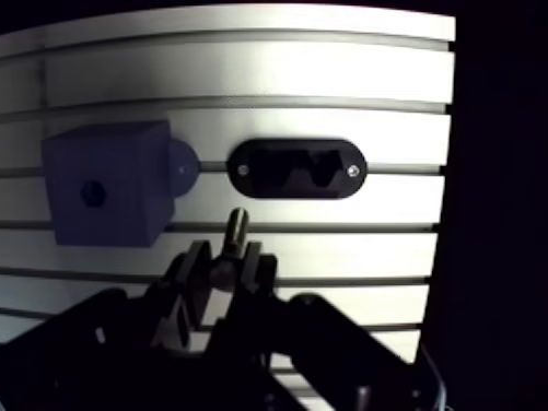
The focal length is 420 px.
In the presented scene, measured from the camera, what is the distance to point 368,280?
0.357 meters

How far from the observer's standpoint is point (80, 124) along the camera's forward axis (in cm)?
31.0

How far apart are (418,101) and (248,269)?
0.217 m

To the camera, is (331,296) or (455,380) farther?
(455,380)

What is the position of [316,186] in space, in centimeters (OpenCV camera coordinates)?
(2.9, -1.3, 28.2)

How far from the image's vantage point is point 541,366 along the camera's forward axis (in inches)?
61.60

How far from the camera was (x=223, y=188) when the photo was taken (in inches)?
12.80

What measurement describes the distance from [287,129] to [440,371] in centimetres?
162.2

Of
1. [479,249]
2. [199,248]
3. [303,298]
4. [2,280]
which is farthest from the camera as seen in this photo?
[479,249]

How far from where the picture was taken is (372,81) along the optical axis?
29.6 centimetres

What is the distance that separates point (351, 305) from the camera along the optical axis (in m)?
0.357

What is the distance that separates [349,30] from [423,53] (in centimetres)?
5.9

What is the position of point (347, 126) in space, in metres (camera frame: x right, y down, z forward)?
(0.054, -0.059, 0.307)

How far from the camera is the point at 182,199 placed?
1.077 ft

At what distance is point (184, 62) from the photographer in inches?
11.59

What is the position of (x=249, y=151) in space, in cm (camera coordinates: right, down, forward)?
(-1.8, -4.0, 30.7)

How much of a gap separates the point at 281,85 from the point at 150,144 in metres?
0.104

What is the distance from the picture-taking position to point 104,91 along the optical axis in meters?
0.301

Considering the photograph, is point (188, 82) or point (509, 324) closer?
point (188, 82)

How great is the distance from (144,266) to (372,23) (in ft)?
0.881

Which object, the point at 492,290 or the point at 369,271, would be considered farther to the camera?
the point at 492,290

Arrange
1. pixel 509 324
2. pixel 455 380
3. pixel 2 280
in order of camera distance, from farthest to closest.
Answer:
1. pixel 455 380
2. pixel 509 324
3. pixel 2 280

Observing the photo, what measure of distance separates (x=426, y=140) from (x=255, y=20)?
15.8cm
